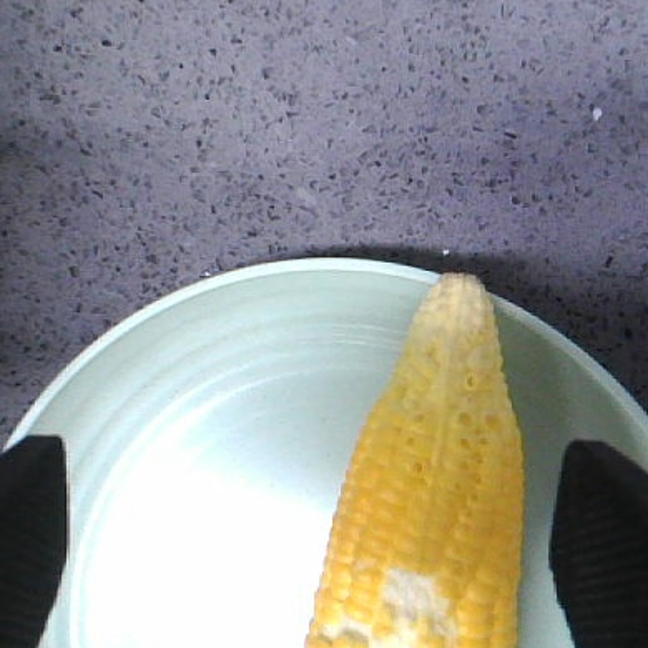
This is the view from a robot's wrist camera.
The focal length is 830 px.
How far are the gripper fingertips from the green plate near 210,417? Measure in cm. 10.6 centimeters
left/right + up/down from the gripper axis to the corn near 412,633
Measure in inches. Right by 0.7 inches, down by 1.8 inches
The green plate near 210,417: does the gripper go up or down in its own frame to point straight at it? Down
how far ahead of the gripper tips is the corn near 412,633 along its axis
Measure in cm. 2.3 centimeters
